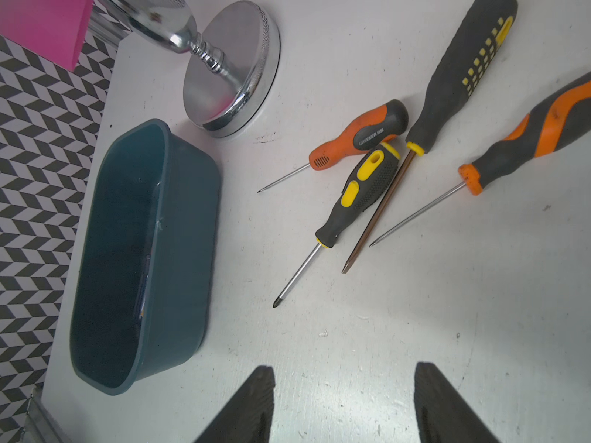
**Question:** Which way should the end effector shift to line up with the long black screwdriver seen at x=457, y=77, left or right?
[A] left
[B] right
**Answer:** B

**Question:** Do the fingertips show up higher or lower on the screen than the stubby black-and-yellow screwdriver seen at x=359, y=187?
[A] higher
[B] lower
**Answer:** B

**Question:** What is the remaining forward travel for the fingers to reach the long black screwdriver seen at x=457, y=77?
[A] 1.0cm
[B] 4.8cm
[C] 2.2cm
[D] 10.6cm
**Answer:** D

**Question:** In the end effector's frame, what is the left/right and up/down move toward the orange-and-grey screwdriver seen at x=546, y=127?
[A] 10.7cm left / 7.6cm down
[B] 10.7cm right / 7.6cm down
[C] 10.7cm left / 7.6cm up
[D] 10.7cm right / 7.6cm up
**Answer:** D

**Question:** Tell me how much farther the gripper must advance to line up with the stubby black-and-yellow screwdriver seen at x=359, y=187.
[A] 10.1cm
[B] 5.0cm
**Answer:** A

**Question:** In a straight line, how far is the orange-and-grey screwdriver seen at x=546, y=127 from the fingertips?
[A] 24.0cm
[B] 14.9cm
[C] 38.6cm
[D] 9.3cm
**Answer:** B

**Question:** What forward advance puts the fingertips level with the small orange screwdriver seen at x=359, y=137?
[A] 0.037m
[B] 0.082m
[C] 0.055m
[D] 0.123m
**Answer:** D

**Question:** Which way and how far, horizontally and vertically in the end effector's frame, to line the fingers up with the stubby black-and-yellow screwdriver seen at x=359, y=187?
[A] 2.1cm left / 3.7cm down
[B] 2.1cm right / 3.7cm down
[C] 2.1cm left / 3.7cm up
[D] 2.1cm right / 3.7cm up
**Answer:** D

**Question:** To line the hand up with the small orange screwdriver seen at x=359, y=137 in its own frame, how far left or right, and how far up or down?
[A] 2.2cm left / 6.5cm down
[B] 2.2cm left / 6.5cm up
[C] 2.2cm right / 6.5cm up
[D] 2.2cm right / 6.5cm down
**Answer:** C

